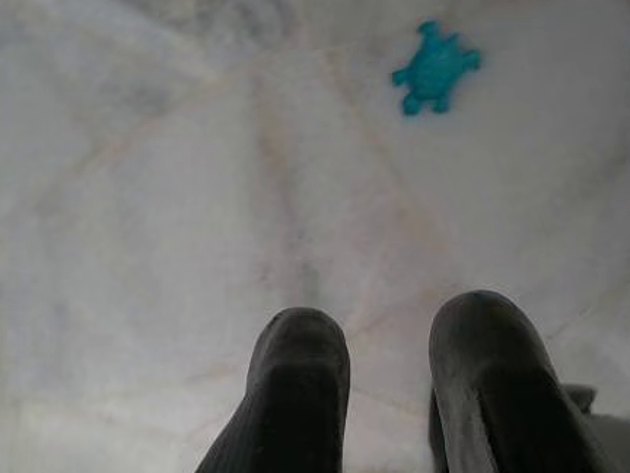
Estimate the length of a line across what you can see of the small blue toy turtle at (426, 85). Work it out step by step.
Physical size ≈ 9.1 cm
Endpoints: (410, 115), (456, 34)
Size in the image = √((456 − 410)² + (115 − 34)²) = 93 px
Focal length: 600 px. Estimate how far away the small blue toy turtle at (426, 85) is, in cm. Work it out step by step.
Distance from the camera = focal length × physical size / size in the image = 600 × 9.1 / 93 = 58.7 cm
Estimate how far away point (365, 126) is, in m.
0.609
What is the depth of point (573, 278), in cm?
60.6
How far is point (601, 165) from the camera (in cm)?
59.7
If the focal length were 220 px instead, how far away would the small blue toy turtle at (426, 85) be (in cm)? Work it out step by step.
Distance from the camera = focal length × physical size / size in the image = 220 × 9.1 / 93 = 21.5 cm
